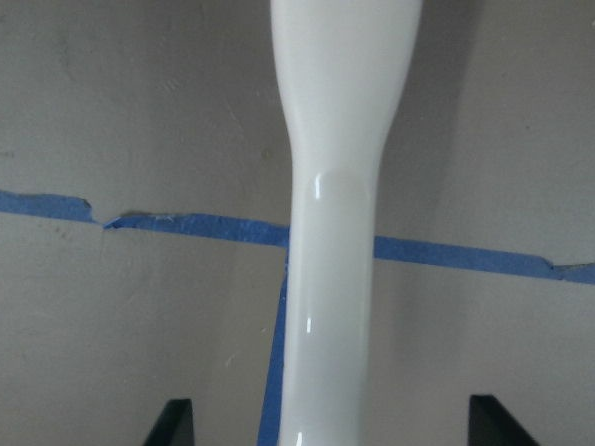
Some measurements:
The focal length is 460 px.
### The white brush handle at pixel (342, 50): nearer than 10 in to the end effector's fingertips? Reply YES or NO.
YES.

